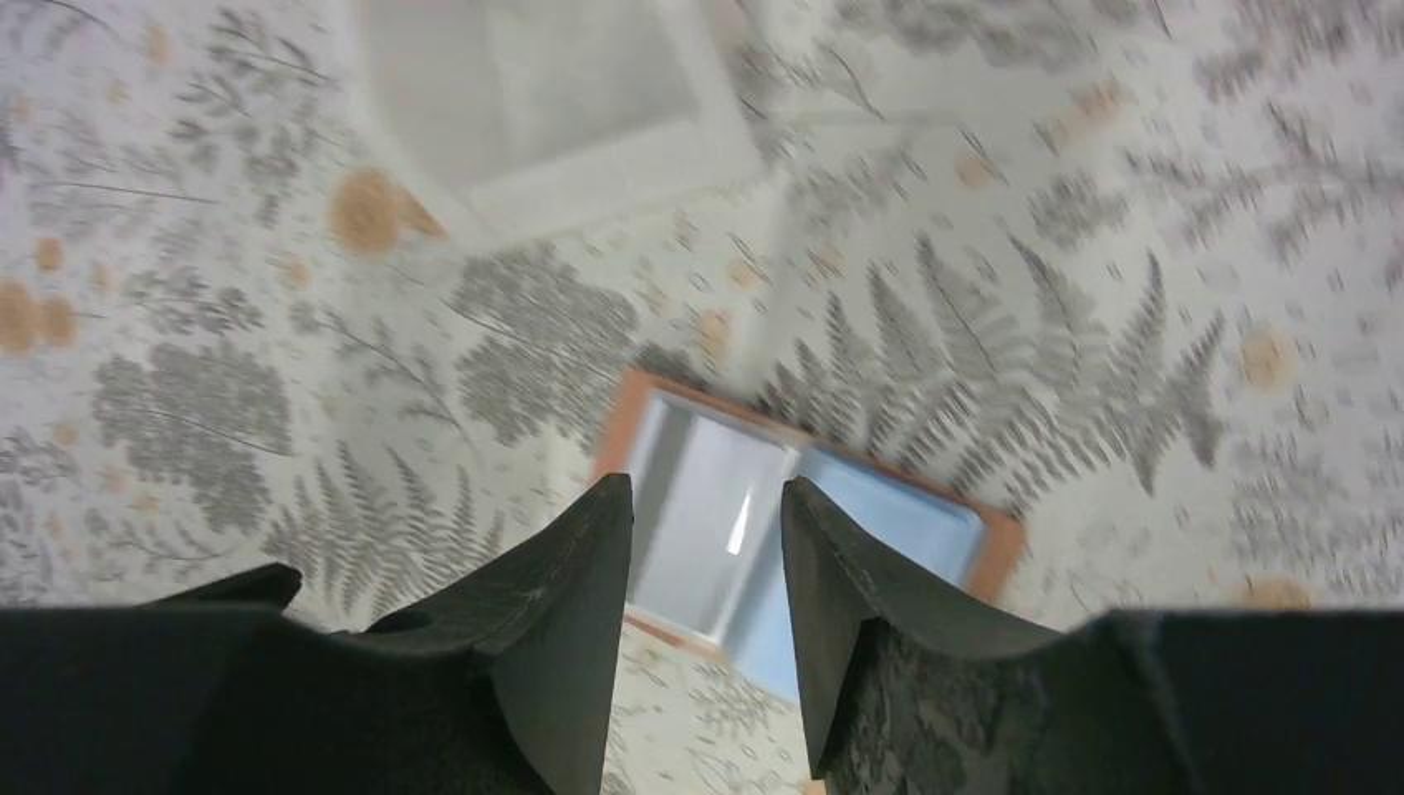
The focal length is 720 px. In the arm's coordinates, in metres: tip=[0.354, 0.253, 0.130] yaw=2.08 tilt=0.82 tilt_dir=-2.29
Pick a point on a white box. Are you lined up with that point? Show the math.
White box: at (548, 91)
Spot straight below the gripper: (825, 415)
Gap right in the picture ~ -0.115 m
Gap up in the picture ~ 0.129 m
Picture right, in the arm's axes = (cos(yaw), sin(yaw)) = (cos(2.08), sin(2.08)) = (-0.487, 0.873)
Picture up, in the arm's axes = (-sin(yaw), cos(yaw)) = (-0.873, -0.487)
Move = gap right * picture right + gap up * picture up = -0.115 * (-0.487, 0.873) + 0.129 * (-0.873, -0.487) = (-0.057, -0.163) m
Goal = tip + move = (0.354, 0.253) + (-0.057, -0.163) = (0.297, 0.090) m
Length of the move = sqrt((-0.057)**2 + (-0.163)**2) = 0.173 m
Lined up (within 0.02 m)? 0.173 >= 0.02, so no
